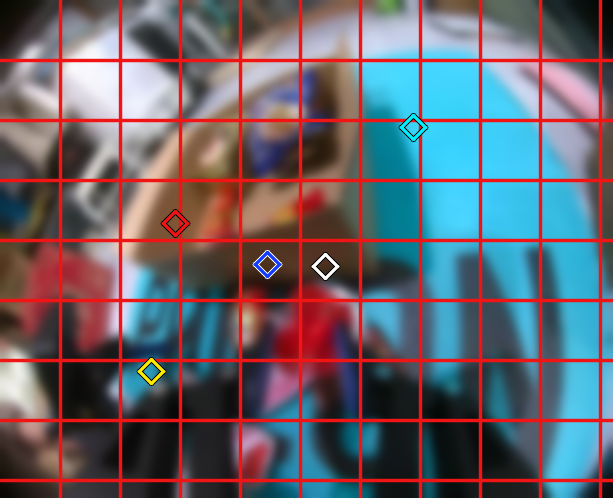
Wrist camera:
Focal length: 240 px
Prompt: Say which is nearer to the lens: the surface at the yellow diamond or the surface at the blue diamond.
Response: The surface at the blue diamond.

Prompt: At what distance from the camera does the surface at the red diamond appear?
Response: 263 millimeters.

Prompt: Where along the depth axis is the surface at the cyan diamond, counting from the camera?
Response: 204 millimeters.

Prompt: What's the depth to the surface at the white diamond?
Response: 161 millimeters.

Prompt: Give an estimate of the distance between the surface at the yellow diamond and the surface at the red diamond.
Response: 208 millimeters.

